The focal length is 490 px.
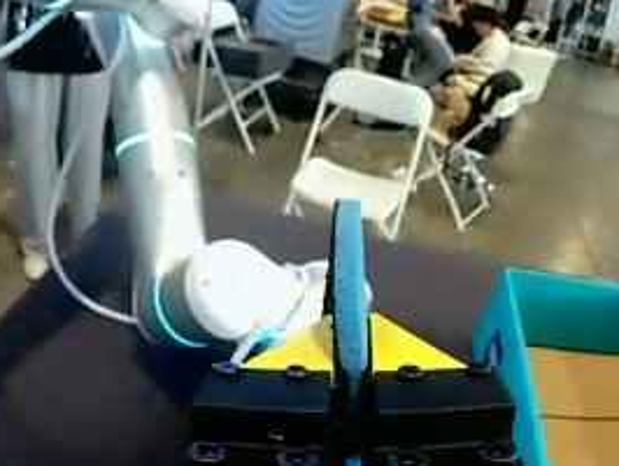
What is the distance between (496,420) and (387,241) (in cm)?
84.6

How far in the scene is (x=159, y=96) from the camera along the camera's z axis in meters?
0.56

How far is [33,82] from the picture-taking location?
1.34 metres

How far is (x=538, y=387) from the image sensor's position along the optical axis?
0.63m

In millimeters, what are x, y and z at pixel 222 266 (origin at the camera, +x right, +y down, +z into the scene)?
(-84, 34, 470)

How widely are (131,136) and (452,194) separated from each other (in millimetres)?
2511

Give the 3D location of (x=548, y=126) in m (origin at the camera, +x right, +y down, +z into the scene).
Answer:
(2.262, -0.945, 4.182)

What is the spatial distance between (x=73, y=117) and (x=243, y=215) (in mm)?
969

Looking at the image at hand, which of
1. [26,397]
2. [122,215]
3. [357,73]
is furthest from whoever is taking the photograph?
[357,73]

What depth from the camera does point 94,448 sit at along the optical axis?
47.4cm

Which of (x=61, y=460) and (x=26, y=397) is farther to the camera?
(x=26, y=397)

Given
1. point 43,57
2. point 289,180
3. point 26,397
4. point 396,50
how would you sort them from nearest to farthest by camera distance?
point 26,397, point 43,57, point 289,180, point 396,50

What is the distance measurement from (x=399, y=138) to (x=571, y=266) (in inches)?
61.25

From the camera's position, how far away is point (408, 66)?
3.47 metres

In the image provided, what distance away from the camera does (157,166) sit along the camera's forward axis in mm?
536

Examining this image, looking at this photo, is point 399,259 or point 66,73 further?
point 66,73

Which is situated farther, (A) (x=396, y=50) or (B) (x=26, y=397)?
(A) (x=396, y=50)

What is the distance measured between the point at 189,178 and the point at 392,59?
3.85 meters

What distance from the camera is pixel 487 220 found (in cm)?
260.6

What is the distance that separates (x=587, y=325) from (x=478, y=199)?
2284 mm

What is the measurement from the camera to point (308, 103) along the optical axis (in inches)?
133.79

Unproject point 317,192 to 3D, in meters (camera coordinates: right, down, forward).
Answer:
(0.029, -0.145, 1.754)

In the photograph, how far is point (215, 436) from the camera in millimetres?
83
